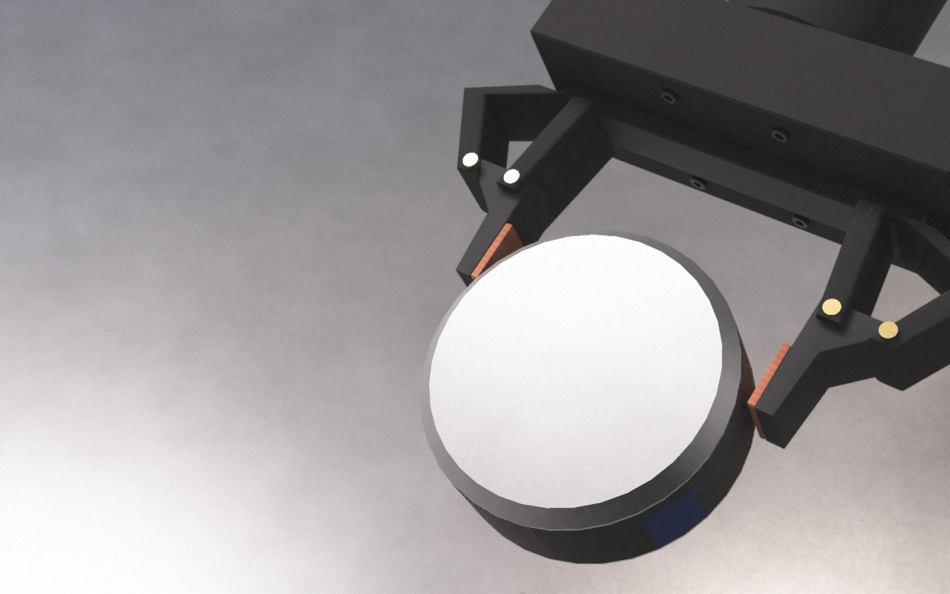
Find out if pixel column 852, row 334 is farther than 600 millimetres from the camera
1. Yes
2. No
2
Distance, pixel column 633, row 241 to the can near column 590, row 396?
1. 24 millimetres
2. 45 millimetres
2
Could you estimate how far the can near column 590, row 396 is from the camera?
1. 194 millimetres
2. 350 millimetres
2
